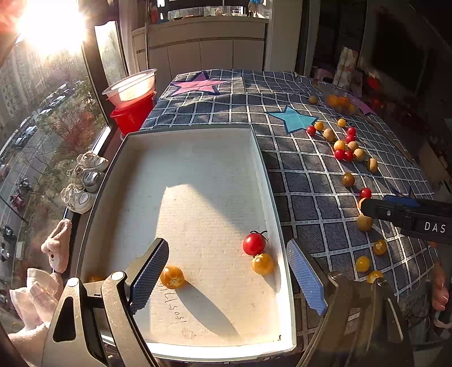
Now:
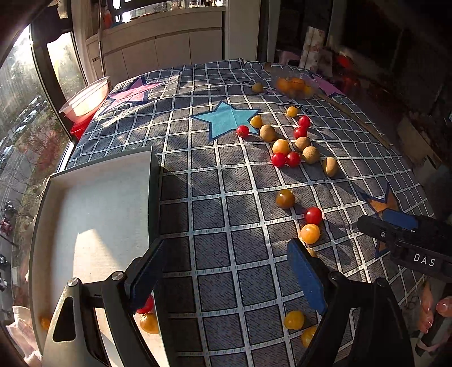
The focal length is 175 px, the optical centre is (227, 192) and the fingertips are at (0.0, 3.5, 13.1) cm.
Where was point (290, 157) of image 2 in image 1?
[347, 153]
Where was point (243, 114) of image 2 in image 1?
[306, 119]
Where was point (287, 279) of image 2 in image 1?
[353, 234]
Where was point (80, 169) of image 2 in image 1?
[168, 132]
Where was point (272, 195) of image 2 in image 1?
[337, 177]
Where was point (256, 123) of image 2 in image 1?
[319, 126]
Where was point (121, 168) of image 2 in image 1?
[217, 138]
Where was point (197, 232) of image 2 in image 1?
[292, 193]
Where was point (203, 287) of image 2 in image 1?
[301, 234]
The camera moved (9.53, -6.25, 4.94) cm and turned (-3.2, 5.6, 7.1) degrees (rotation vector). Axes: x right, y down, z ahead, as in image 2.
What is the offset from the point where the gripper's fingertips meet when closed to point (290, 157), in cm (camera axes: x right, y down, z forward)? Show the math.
In image 1: (347, 153)
Lens distortion: too large to triangulate
Depth by eye ≈ 22.3 cm
Right of the camera ≈ 8.6 cm
Down from the camera ≈ -4.9 cm
Offset = (right, down, depth) - fingertips = (8.6, -4.9, 22.3) - (0.0, 3.5, 13.1) = (8.6, -8.4, 9.2) cm
Is that point where the fingertips would close? no
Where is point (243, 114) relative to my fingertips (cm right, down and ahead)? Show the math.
In image 1: (306, 119)
Lens distortion: too large to triangulate
Depth by eye ≈ 30.2 cm
Right of the camera ≈ 2.8 cm
Down from the camera ≈ -14.6 cm
Offset = (right, down, depth) - fingertips = (2.8, -14.6, 30.2) - (0.0, 3.5, 13.1) = (2.8, -18.1, 17.1) cm
Is that point where the fingertips would close? no
